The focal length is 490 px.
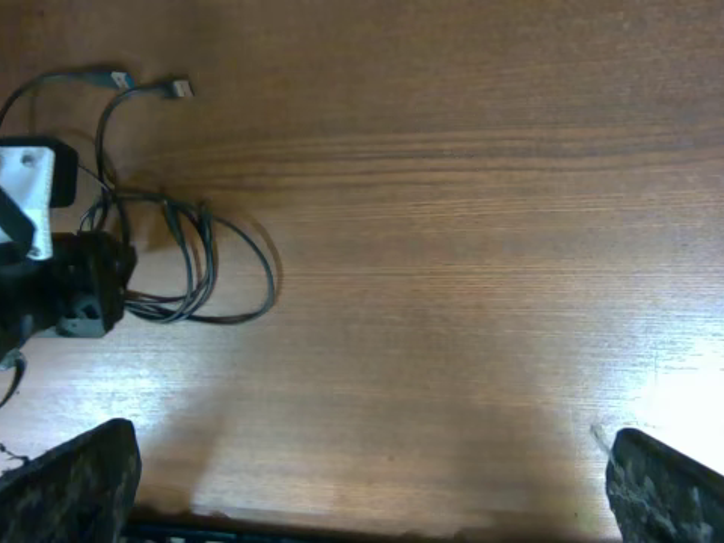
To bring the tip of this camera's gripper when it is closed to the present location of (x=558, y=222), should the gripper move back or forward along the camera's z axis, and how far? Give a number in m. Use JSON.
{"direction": "forward", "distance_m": 0.246}

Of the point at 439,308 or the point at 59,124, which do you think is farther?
the point at 59,124

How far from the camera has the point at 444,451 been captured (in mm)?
407

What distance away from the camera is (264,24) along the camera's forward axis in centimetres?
35.9

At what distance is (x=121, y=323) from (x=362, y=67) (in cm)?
31.4

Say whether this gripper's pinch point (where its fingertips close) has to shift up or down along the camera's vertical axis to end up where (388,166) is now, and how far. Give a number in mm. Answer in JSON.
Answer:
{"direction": "up", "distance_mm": 112}

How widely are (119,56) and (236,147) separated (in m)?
0.120

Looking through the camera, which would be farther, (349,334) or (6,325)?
(349,334)

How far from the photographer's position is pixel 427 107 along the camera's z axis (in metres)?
0.345

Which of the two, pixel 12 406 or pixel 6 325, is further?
pixel 12 406

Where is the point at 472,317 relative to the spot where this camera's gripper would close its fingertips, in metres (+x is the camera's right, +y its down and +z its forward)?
(0.082, 0.001, 0.278)

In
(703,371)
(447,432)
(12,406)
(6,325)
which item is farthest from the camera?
(12,406)

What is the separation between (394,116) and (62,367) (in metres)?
0.402

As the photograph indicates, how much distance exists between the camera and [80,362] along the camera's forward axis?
1.576ft

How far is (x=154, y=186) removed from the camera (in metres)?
0.413

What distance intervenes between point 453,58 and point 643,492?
0.312m

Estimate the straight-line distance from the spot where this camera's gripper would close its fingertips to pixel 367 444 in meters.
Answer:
0.348

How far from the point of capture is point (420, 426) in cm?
40.7

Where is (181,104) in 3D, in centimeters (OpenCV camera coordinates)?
(-14.2, -13.2, 39.0)

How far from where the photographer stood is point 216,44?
37.1cm

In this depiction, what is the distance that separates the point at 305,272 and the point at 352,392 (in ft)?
0.361

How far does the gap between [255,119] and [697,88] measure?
0.305 metres

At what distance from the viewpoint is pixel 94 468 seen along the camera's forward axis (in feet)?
0.268

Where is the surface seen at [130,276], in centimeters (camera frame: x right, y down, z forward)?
(-18.9, 0.4, 40.6)

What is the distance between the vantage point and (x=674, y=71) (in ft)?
0.990

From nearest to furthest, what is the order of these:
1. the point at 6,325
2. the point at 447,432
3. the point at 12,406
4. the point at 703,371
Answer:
the point at 6,325, the point at 703,371, the point at 447,432, the point at 12,406

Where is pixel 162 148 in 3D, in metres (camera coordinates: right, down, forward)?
(-0.163, -0.100, 0.403)
